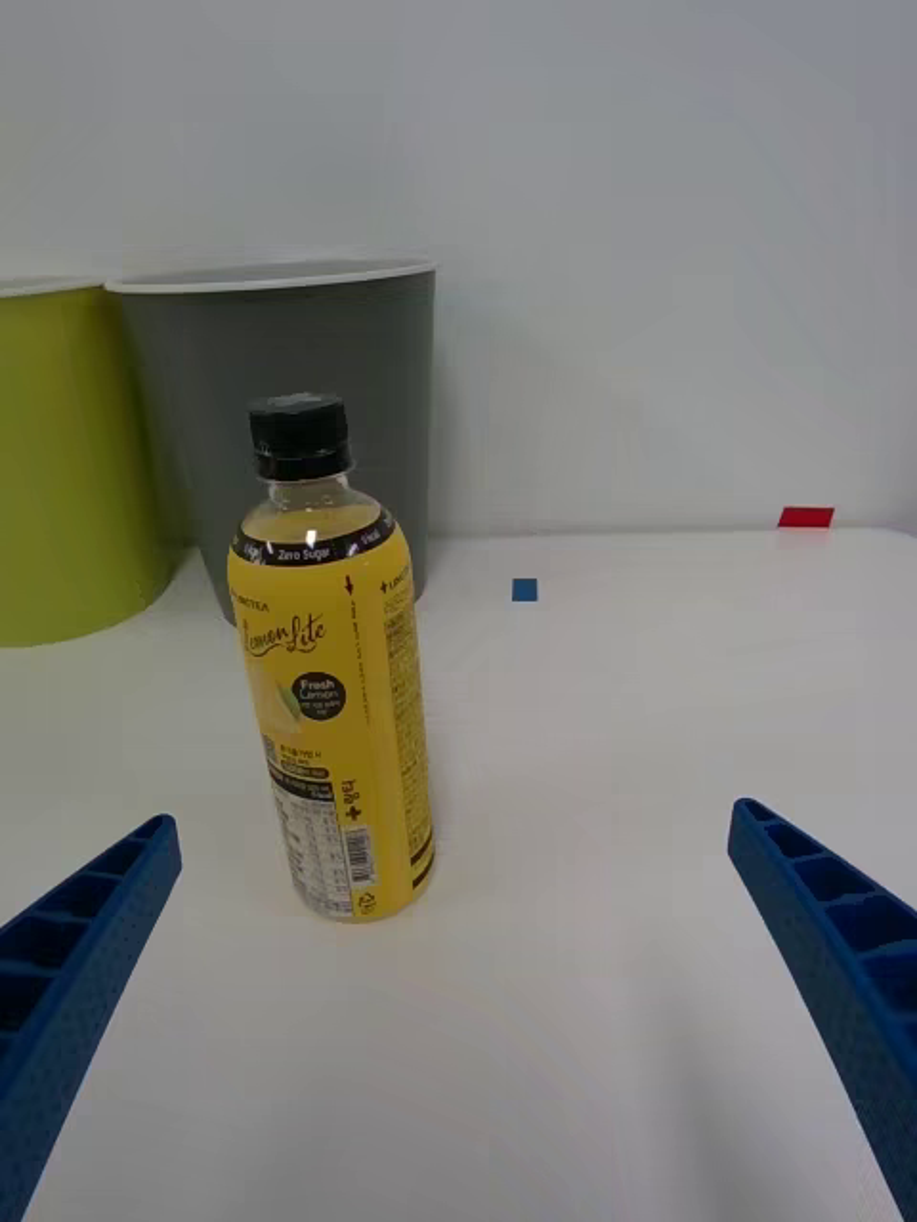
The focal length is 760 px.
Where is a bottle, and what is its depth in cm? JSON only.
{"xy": [329, 671], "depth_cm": 24.5}
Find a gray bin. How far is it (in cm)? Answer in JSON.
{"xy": [392, 363], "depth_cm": 44.5}
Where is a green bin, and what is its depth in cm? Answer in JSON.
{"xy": [67, 459], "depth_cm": 47.7}
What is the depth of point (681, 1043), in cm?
25.5
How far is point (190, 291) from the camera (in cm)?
38.9
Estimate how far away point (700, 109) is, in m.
0.503
